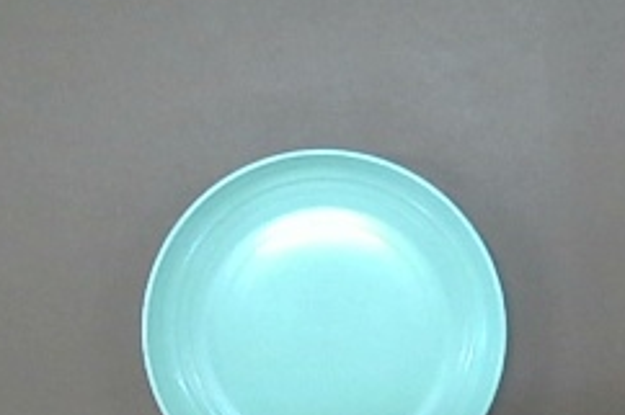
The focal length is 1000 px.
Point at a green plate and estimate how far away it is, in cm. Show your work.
Pixel: (324, 302)
Endpoints: (143, 331), (504, 331)
Size in pixels = 504 - 143 = 361 px
True size ~ 19.6 cm
Depth = focal length * true size / size in pixels = 1000 * 19.6 / 361 = 54.3 cm
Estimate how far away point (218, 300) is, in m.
0.55
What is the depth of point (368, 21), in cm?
54.6
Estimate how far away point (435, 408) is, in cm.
55.5
